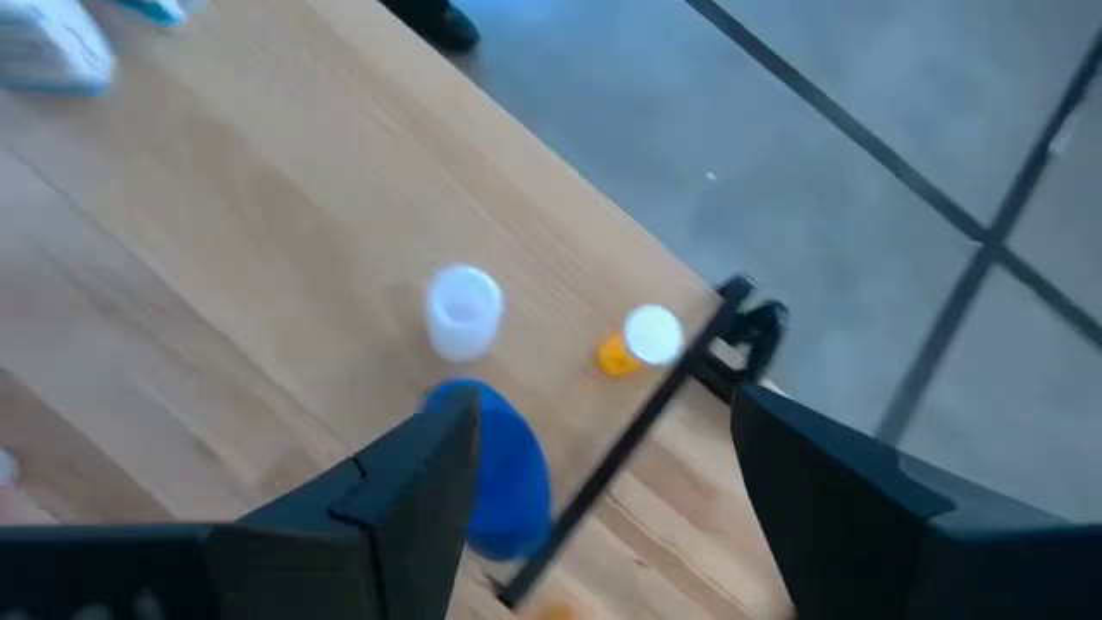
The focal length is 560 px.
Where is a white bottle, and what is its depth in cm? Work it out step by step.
Position in the image: (465, 300)
Edge pixels: (426, 302), (498, 326)
Apparent size = √((498 - 426)² + (326 - 302)²) = 76 px
Physical size ≈ 3.2 cm
Depth = focal length × physical size / apparent size = 560 × 3.2 / 76 = 23.6 cm
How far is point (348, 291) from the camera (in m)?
0.287
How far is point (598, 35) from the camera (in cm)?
154.8
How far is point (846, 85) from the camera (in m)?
1.705
